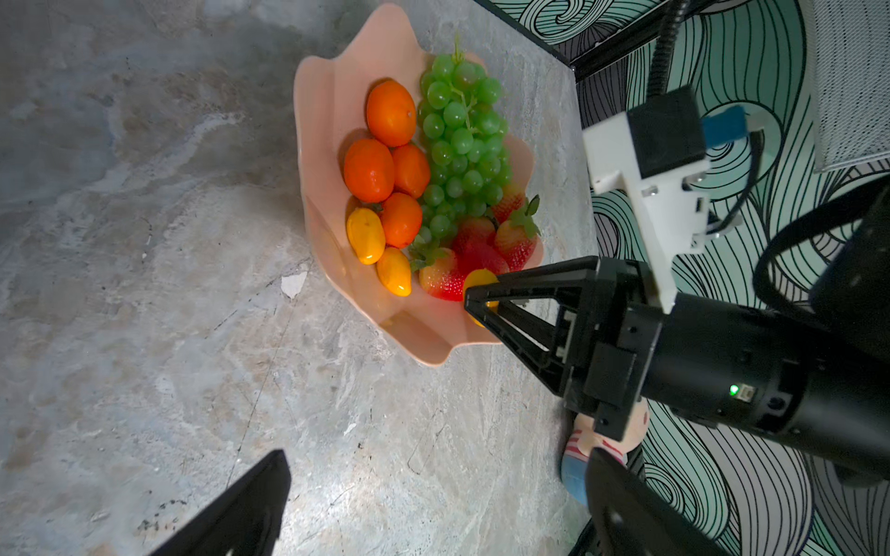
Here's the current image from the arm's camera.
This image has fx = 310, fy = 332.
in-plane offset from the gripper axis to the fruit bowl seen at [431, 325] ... Left by 3 mm; down by 55 mm.
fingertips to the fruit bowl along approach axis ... 155 mm.
